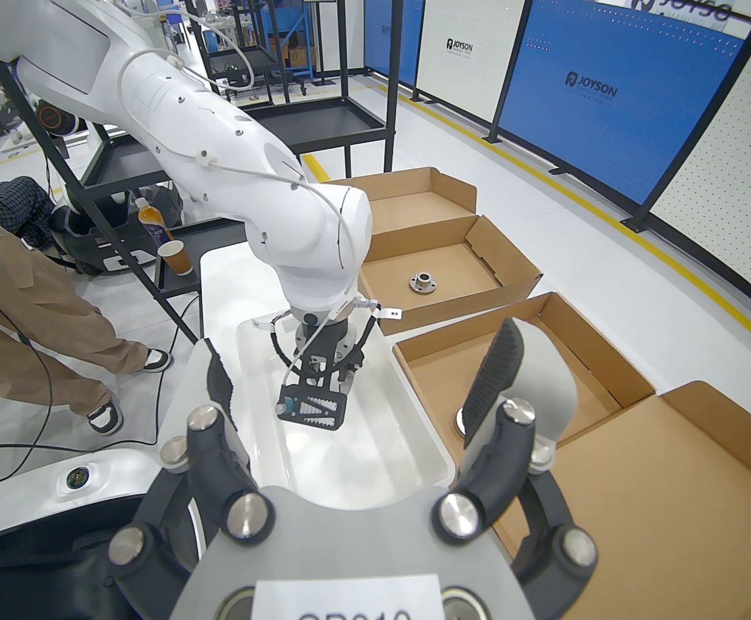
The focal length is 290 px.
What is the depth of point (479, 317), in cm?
48.7
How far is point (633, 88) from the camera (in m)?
1.477
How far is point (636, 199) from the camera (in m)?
1.677
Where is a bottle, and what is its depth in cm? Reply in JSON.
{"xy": [149, 216], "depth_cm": 88.5}
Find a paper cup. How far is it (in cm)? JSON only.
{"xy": [173, 252], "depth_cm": 86.1}
